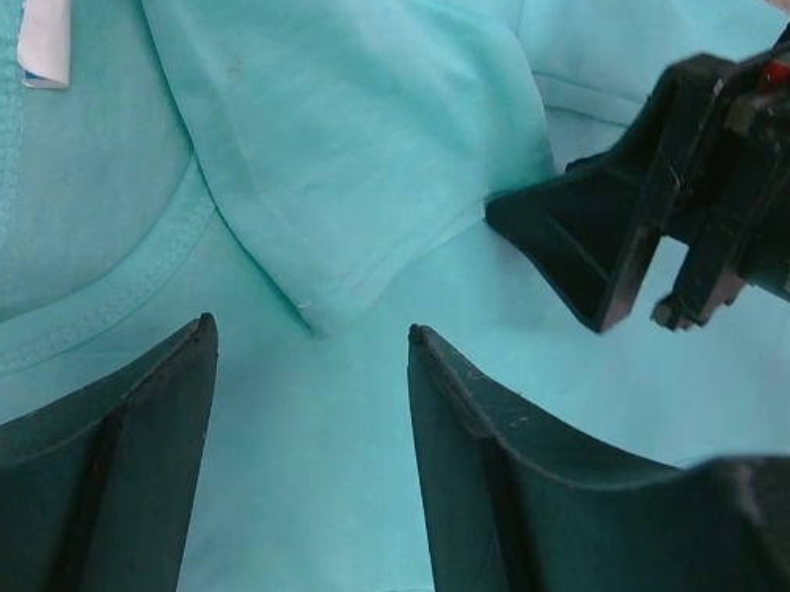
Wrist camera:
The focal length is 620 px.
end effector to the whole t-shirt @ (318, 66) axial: 12.0 cm
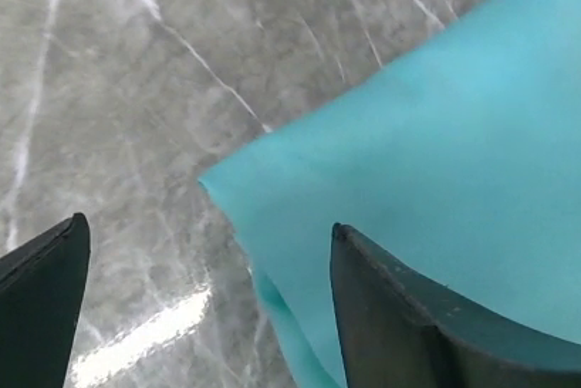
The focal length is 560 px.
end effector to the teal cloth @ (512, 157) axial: 7.0 cm
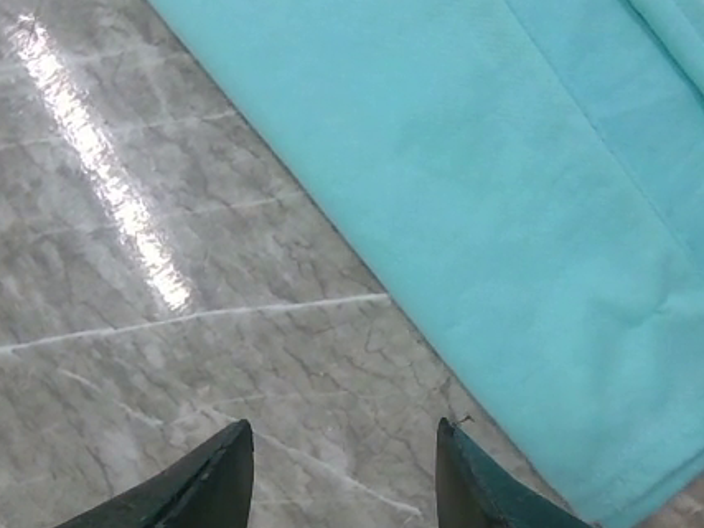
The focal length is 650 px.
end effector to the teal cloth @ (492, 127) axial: 13.4 cm
